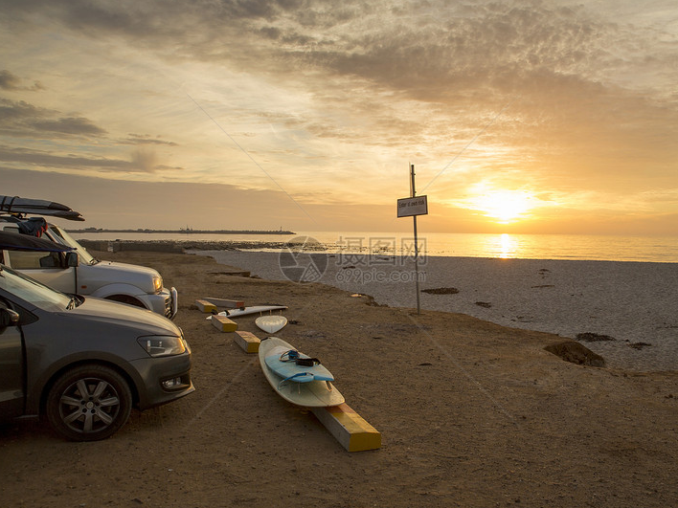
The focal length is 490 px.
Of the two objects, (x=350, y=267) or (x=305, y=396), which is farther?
(x=350, y=267)

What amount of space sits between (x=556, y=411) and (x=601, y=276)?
27452 millimetres

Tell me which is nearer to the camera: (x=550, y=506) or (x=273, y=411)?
(x=550, y=506)

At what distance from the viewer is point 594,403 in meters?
6.47

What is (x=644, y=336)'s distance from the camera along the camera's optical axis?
526 inches

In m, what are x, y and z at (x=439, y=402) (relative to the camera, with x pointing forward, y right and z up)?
(6.48, 1.34, -1.99)

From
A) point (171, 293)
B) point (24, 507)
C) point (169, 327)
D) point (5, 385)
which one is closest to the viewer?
point (24, 507)

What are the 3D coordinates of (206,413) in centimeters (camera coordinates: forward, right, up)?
(584, -157, -190)

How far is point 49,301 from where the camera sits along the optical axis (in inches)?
202

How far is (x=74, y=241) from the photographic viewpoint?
979 centimetres

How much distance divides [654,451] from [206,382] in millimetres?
5626

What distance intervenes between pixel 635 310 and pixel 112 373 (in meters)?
18.4

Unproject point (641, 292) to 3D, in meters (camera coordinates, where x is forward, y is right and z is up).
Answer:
(22.56, 14.22, -1.81)

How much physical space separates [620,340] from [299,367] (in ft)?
34.0

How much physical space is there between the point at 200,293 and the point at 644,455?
15.0m

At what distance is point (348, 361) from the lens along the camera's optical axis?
8.62 meters

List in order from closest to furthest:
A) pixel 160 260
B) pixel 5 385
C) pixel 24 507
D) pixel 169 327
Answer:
pixel 24 507, pixel 5 385, pixel 169 327, pixel 160 260

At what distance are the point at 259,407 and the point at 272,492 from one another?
6.90 ft

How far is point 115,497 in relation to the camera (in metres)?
3.90

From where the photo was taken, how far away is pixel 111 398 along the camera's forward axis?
4.90m

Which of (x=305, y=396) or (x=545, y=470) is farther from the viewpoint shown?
(x=305, y=396)

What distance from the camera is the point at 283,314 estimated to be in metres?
13.3

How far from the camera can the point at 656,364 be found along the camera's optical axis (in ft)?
33.7
